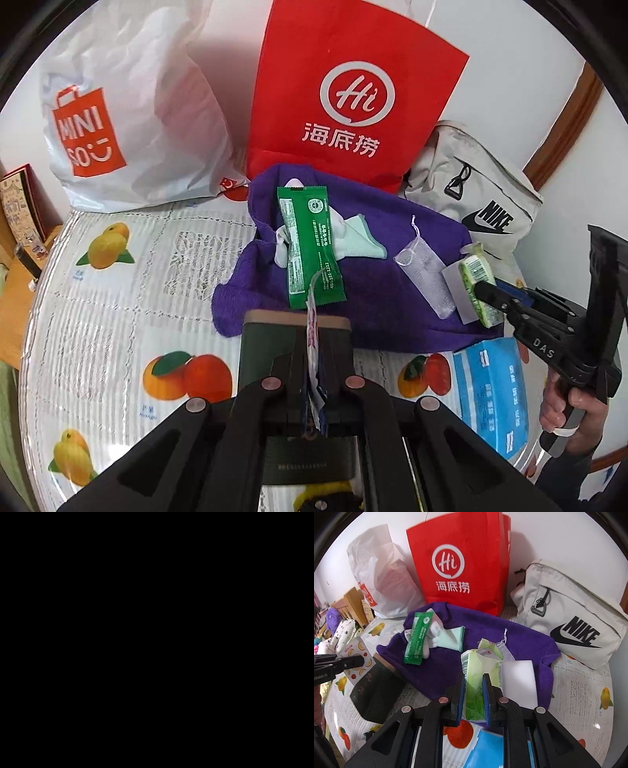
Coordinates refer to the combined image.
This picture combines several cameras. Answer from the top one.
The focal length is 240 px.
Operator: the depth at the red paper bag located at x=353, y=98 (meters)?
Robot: That's 0.217 meters.
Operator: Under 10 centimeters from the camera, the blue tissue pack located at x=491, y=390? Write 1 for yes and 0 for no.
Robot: 0
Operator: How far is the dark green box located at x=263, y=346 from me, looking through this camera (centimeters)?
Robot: Approximately 15.0 centimeters.
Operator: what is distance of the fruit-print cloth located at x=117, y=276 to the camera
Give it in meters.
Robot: 0.197 meters or so.
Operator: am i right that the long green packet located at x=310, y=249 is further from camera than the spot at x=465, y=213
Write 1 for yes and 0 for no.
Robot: 0
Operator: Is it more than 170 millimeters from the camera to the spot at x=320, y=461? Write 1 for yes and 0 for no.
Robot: 0
